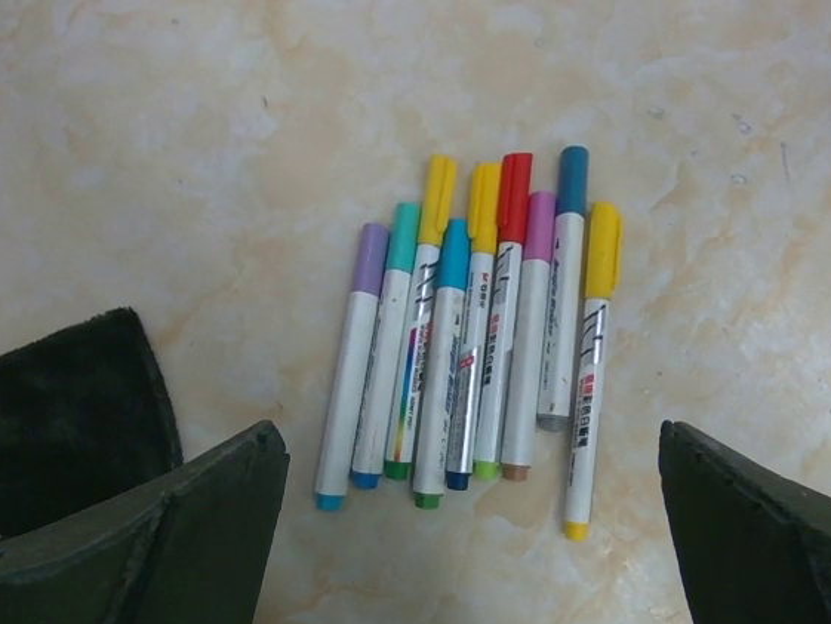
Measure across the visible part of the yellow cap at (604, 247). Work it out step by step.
Actual size: about 4.1 cm
Endpoints: (601, 298), (608, 204)
Apparent size = sqrt((608 - 601)^2 + (298 - 204)^2) = 94 px
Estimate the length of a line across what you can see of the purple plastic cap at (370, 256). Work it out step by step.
Actual size: about 3.0 cm
Endpoints: (365, 291), (376, 224)
Apparent size = sqrt((376 - 365)^2 + (291 - 224)^2) = 68 px
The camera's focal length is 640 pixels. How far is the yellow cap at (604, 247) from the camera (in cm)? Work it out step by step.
Distance from the camera = focal length * actual size / apparent size = 640 * 4.1 / 94 = 27.9 cm
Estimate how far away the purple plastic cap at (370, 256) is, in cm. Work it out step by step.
Distance from the camera = focal length * actual size / apparent size = 640 * 3.0 / 68 = 28.2 cm
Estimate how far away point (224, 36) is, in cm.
29.7
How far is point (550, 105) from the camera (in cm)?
28.7
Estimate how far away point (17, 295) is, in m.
0.288
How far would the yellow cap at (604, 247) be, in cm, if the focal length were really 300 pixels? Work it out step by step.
Distance from the camera = focal length * actual size / apparent size = 300 * 4.1 / 94 = 13.1 cm
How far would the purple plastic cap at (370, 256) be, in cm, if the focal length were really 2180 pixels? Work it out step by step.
Distance from the camera = focal length * actual size / apparent size = 2180 * 3.0 / 68 = 96.2 cm
